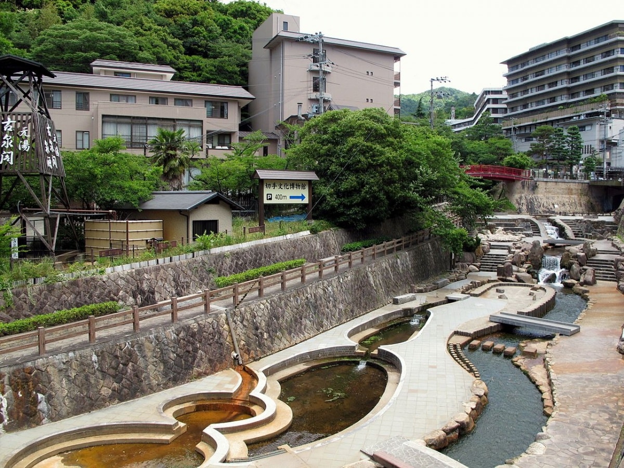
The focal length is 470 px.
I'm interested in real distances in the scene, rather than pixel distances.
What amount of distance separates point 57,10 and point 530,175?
58281 mm

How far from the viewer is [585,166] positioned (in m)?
59.1

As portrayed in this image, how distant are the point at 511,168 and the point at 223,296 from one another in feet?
139

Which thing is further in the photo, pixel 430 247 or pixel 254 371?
pixel 430 247

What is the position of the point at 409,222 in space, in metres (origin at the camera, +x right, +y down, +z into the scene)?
(7.20, -0.83, 34.91)

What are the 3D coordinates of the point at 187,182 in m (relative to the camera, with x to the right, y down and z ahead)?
(-10.07, -4.20, 38.38)

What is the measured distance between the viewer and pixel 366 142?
92.8 feet

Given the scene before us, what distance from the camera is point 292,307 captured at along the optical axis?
19203 millimetres

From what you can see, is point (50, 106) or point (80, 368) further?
point (50, 106)

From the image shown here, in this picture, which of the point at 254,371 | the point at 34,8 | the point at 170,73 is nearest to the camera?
the point at 254,371

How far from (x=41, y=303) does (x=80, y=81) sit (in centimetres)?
2723

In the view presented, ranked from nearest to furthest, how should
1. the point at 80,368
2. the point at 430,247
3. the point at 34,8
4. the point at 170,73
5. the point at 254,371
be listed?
the point at 80,368, the point at 254,371, the point at 430,247, the point at 170,73, the point at 34,8

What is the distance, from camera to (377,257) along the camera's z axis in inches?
1064

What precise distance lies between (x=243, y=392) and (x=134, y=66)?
39.0 meters

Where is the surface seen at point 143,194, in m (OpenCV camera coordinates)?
(-8.60, -2.03, 24.08)

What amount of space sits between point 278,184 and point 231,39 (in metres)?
40.0

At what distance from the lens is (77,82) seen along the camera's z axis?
36406 millimetres

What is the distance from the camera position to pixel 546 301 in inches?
981

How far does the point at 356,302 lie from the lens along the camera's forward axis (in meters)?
23.3

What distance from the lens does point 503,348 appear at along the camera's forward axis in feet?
60.0

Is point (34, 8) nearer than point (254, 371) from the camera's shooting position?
No

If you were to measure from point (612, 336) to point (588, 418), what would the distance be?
8692 mm

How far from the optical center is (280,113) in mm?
46156
